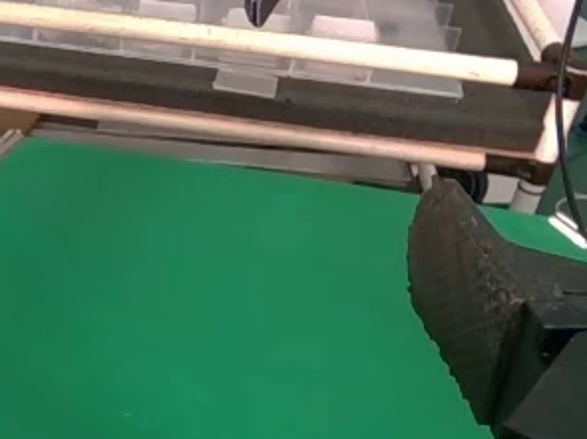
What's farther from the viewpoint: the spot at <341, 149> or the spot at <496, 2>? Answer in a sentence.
The spot at <496, 2> is further away.
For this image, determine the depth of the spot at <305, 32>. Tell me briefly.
39.5 inches.
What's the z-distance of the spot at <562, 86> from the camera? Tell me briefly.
Around 36.7 inches.
